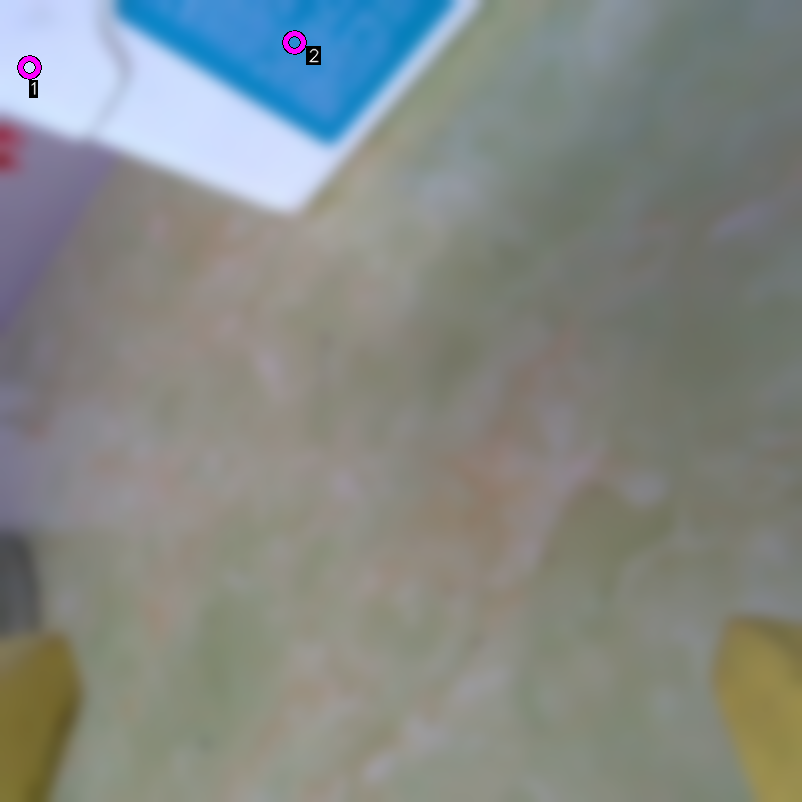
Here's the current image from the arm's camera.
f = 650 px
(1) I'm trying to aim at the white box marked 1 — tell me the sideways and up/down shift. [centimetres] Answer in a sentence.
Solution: Jog 11.7 centimetres to the left and 8.3 centimetres up.
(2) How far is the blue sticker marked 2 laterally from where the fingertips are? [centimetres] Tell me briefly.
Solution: 3.4 centimetres to the left, roughly.
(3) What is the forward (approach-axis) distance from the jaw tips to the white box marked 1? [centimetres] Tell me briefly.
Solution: Roughly 16.6 centimetres ahead of the tips.
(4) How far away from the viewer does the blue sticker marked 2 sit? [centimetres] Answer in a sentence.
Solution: The camera is 23.5 centimetres from the blue sticker marked 2.
